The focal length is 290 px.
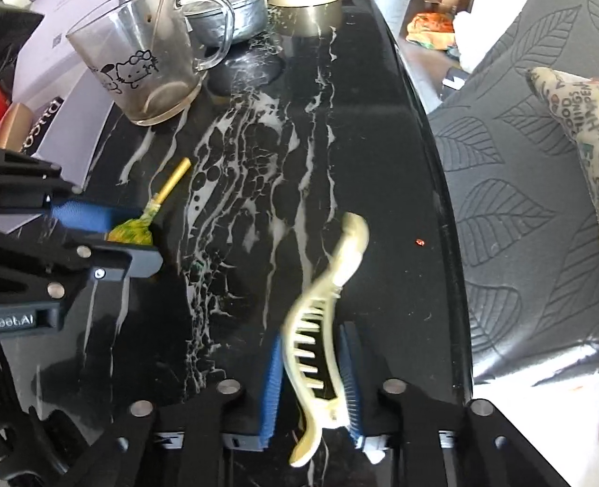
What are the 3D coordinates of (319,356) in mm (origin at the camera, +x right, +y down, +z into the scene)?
(8, 48, 116)

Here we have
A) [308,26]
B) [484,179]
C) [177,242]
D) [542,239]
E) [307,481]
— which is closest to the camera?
[307,481]

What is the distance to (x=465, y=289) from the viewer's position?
0.440ft

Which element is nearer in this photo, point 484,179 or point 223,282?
point 223,282

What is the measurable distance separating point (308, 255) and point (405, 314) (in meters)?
0.056

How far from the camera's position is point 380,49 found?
0.728 feet

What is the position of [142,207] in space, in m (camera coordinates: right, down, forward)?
(-0.104, -0.024, 0.173)

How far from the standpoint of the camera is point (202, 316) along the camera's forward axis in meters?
0.139

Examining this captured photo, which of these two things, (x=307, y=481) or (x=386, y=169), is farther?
(x=386, y=169)

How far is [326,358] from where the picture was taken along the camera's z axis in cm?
11.4

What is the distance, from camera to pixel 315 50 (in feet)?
0.745

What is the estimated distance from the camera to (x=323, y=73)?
0.209 meters

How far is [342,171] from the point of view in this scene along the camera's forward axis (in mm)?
165

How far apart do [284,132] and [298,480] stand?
0.200 metres

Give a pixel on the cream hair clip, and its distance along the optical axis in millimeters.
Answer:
(320,333), 119 millimeters

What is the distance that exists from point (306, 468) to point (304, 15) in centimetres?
40.9

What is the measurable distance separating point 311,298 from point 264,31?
29.6cm

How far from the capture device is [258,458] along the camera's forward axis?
108mm
